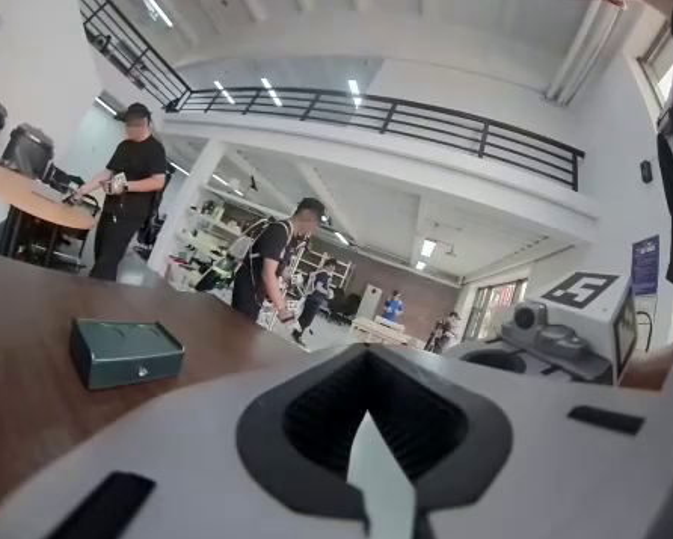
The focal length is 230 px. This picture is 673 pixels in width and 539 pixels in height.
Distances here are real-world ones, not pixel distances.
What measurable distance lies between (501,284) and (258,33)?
26.519ft

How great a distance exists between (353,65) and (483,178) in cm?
451.1

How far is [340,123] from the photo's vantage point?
8.989ft

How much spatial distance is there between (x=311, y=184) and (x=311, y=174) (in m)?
0.268

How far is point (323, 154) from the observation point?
248.4 centimetres

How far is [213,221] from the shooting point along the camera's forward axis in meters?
2.845

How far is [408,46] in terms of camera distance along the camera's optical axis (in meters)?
2.523

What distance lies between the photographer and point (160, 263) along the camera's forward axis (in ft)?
9.829

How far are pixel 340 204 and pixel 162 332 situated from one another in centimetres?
449.9

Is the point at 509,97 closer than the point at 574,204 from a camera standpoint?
No

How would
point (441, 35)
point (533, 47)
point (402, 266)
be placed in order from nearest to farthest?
point (533, 47) → point (441, 35) → point (402, 266)

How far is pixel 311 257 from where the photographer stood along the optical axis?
20.957 ft

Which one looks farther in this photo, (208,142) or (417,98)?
(208,142)

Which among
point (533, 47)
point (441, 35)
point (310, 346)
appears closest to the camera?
point (533, 47)

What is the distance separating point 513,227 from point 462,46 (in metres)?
2.945

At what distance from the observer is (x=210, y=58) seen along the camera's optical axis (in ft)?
13.073

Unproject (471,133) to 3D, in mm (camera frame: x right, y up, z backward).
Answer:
(1690, 1672, -2229)

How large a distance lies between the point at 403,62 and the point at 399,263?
4847 mm

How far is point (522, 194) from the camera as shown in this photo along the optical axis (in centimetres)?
181.7

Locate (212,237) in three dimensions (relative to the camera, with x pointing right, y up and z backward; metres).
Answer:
(-1.746, 0.397, -3.006)

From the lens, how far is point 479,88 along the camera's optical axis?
2310mm

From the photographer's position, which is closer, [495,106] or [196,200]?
[495,106]

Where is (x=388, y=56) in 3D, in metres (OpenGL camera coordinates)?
(0.827, 3.643, -2.819)
